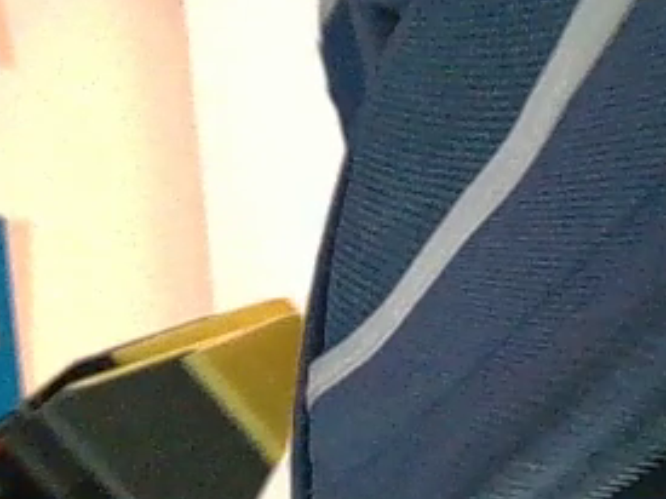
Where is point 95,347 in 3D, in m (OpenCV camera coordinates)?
(-0.174, 0.074, 0.736)

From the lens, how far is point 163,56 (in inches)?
30.83

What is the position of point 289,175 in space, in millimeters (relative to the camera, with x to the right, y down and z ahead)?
(-23, -41, 537)

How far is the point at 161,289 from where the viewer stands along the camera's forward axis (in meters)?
0.758

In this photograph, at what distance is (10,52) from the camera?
2.441 ft

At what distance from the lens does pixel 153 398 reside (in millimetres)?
231

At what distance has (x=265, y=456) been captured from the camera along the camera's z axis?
235 millimetres

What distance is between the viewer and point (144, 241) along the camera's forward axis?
29.87 inches

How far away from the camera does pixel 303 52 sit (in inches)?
19.56

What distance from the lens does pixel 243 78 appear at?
0.597 metres

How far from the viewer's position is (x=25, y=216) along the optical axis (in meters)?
0.732
